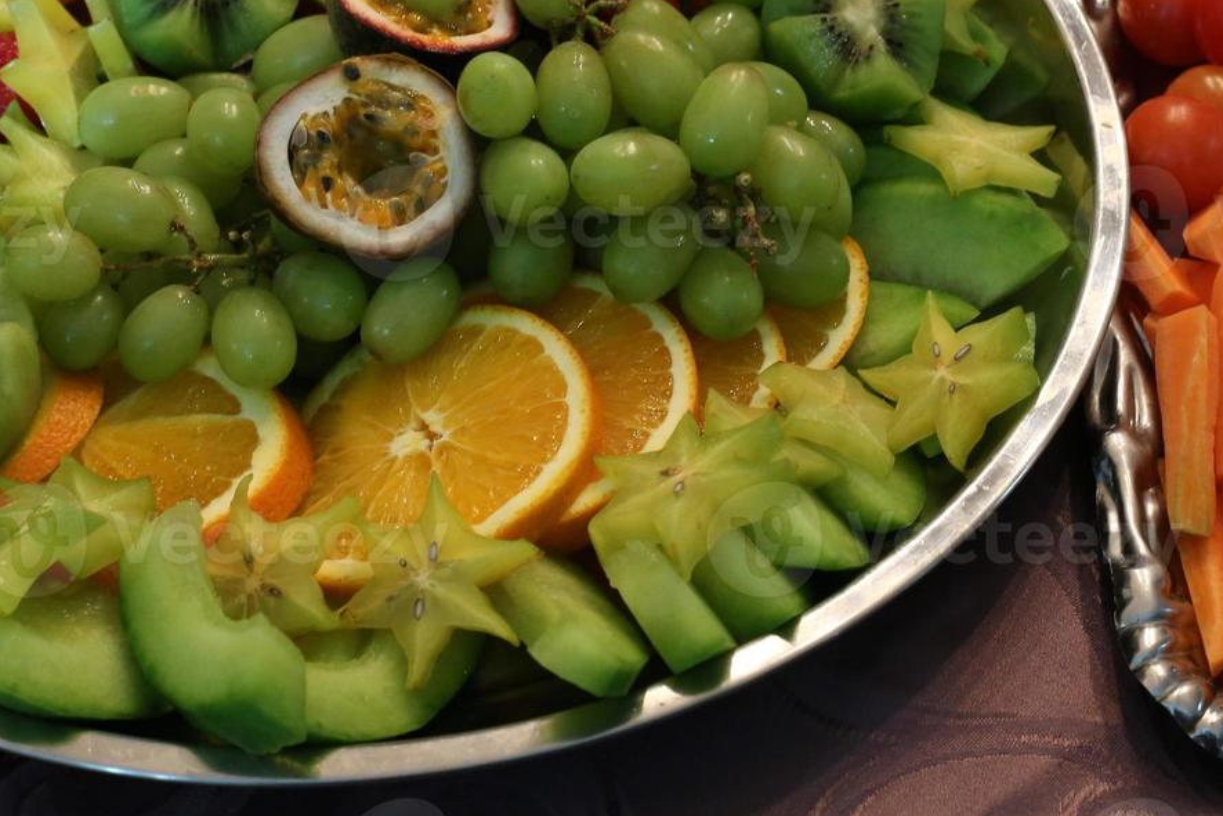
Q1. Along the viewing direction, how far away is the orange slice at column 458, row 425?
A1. 47.0 cm

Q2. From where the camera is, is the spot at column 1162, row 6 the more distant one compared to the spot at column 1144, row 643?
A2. yes

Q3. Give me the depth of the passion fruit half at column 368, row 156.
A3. 47.0 cm

